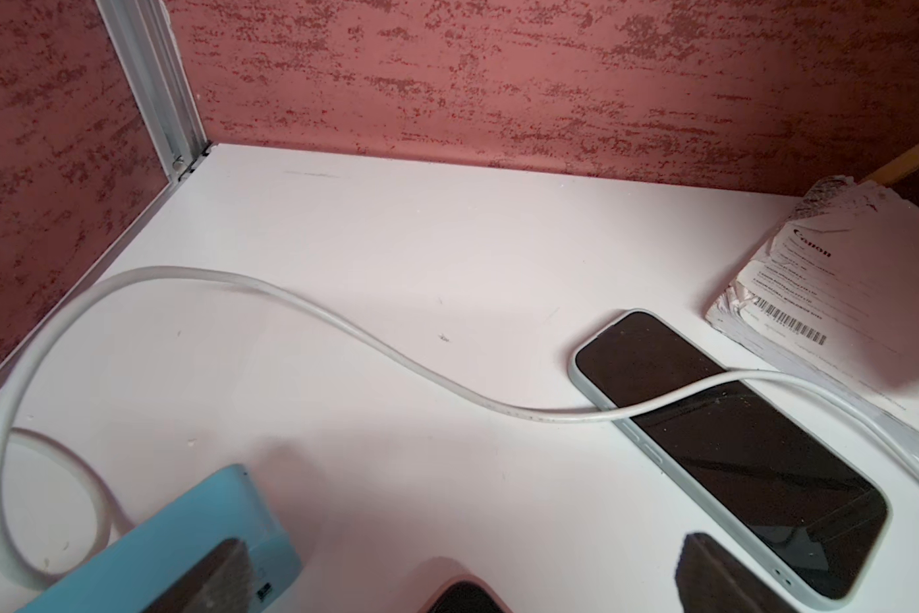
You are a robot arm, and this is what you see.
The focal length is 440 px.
The lateral move that lines the hand up with the phone at (796, 507) is fifteen centimetres to the right.
